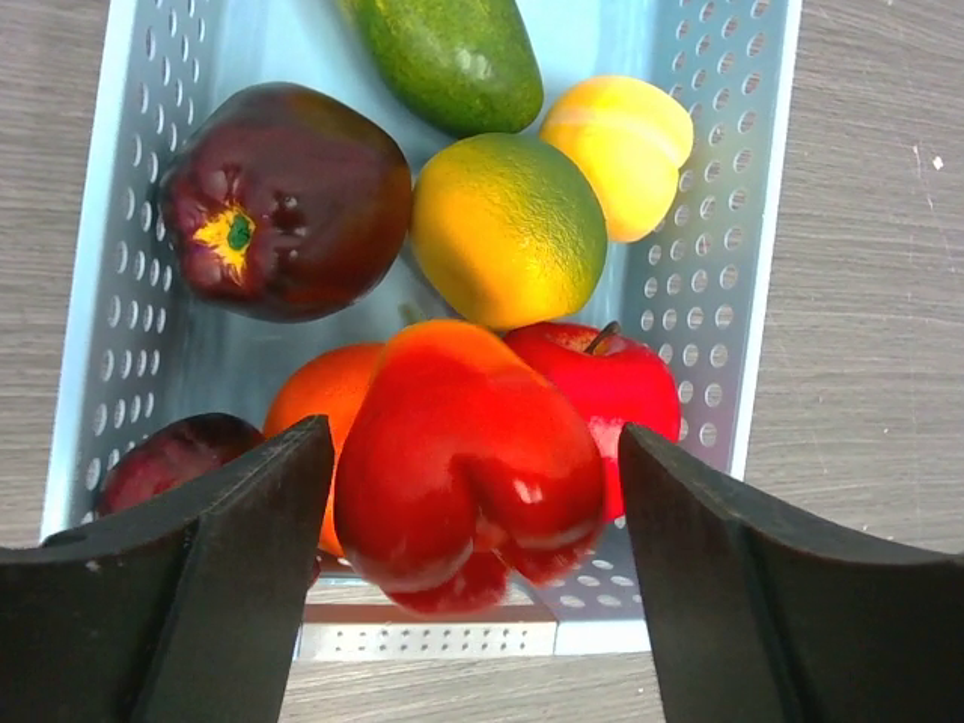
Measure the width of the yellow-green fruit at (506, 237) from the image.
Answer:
About 0.065 metres across.
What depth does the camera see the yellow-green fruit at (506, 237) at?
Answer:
Around 0.186 metres.
